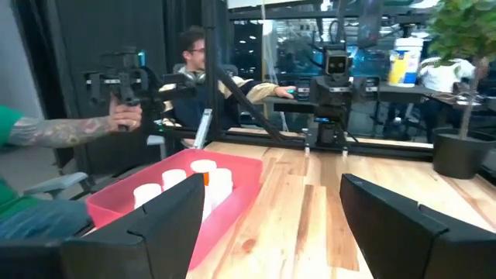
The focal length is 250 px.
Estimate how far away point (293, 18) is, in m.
3.27
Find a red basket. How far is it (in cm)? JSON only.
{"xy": [111, 204], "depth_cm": 39.8}
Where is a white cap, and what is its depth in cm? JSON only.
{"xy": [174, 175], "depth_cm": 42.6}
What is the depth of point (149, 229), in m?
0.06
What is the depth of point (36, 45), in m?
2.02
